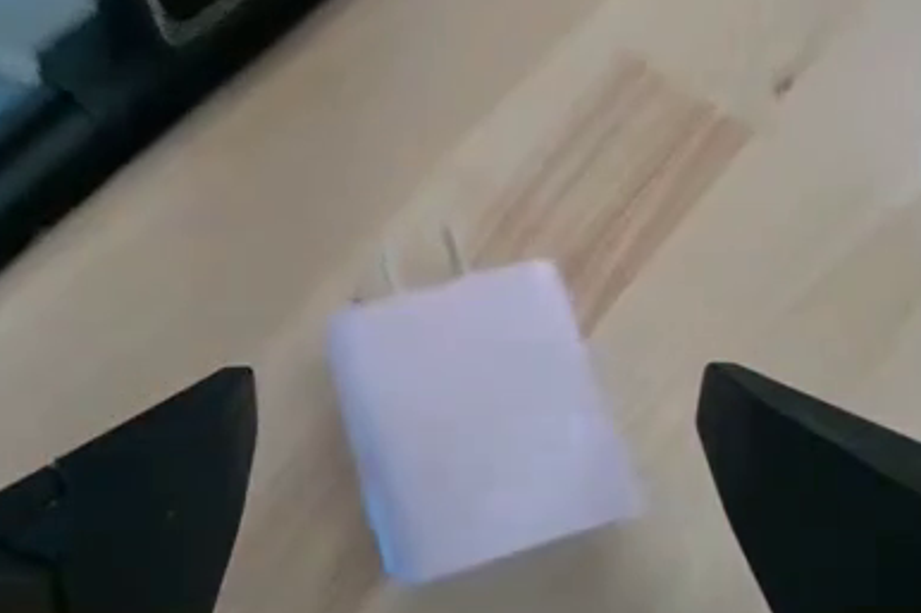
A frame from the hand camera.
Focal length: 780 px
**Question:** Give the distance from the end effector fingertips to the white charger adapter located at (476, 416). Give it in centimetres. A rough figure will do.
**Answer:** 1 cm.

